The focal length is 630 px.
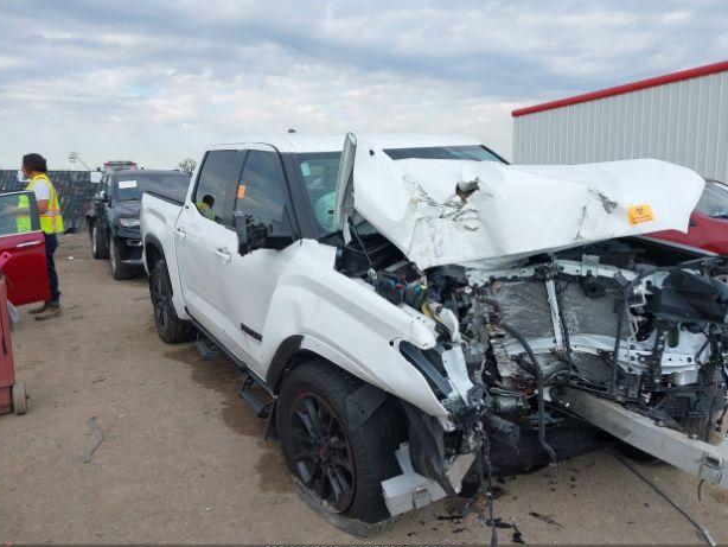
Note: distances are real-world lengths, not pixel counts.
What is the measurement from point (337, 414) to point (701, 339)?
70.4 inches

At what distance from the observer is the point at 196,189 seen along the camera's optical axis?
5100 millimetres

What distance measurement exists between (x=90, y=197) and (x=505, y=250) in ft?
68.3

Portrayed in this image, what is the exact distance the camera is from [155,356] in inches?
241

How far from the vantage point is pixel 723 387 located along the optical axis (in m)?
3.19

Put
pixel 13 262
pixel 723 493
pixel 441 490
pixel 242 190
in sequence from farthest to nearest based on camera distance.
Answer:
pixel 13 262 → pixel 242 190 → pixel 723 493 → pixel 441 490

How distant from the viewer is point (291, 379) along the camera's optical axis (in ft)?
10.8

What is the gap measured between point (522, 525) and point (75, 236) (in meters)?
18.1

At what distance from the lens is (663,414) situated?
2.91 metres

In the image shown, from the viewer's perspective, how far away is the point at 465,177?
3.07 meters

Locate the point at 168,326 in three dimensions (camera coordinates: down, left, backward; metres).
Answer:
(0.53, 1.93, -6.22)

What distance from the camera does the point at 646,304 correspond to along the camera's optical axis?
3.00 metres

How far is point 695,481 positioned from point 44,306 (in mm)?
7570

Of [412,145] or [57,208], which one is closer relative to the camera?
[412,145]

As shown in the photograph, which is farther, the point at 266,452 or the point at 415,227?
the point at 266,452

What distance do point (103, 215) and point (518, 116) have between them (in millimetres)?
11291

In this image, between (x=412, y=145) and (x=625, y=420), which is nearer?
(x=625, y=420)

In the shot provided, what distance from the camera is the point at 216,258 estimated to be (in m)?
4.27

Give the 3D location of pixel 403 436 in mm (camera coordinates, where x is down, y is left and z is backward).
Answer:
(756, -185, -2919)

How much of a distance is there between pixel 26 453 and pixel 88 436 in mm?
386

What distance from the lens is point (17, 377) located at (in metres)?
5.62

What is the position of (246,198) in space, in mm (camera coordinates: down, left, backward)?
(-486, 767, -4088)

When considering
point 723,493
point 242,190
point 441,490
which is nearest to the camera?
point 441,490
